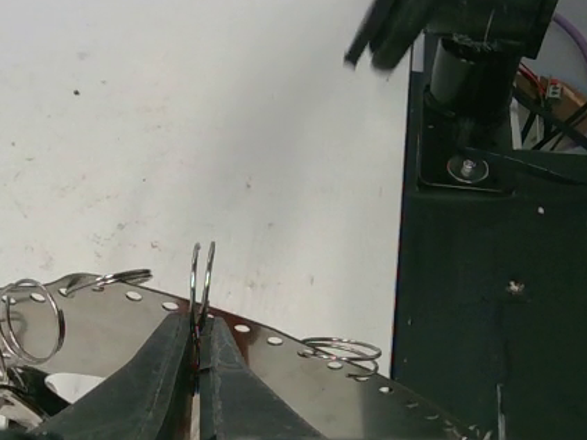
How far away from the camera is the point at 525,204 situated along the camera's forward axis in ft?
1.52

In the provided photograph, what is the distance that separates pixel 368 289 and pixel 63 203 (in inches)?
9.81

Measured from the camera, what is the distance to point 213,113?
53.8 centimetres

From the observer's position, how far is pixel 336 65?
0.58 metres

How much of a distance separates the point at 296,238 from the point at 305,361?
293mm

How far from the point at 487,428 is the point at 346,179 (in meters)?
0.21

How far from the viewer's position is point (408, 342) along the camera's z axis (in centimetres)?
39.0

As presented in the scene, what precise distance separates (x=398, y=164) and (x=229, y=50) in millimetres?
215

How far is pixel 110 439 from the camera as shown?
0.07 m

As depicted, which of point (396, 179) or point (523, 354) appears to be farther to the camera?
point (396, 179)

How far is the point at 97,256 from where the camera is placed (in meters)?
0.44

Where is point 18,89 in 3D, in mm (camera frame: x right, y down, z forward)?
(-267, -128, 565)

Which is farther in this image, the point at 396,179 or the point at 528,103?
the point at 528,103

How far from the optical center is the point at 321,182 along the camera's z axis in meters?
0.48

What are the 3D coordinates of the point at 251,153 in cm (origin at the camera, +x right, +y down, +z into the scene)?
(-3.6, -5.5, 50.5)

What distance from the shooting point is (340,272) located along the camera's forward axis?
0.43m

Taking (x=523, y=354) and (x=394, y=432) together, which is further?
(x=523, y=354)

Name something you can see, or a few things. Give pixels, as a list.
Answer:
- keyring (343, 343)
